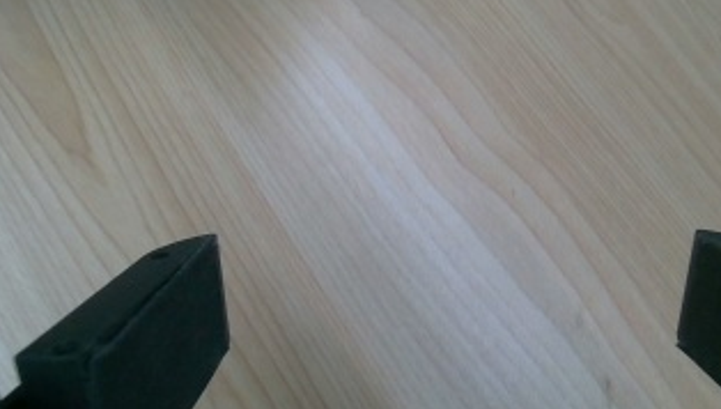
Input: If you measured straight from the point at <630, 76> to the point at <467, 318> with a ruler, what would you get? Measure in inches.
Output: 5.8 inches
Input: Estimate the camera's range to the point at <630, 76>. Measure in inches.
Output: 8.9 inches
Input: the point at <467, 318> vs the point at <377, 10>, which is further away
Output: the point at <377, 10>
Input: Can you estimate how far the point at <290, 357> is from the point at <377, 10>? Measure in inches.
Output: 5.4 inches
Input: Say whether the point at <290, 357> is located less than 3 inches from the camera that shot this.
Output: no
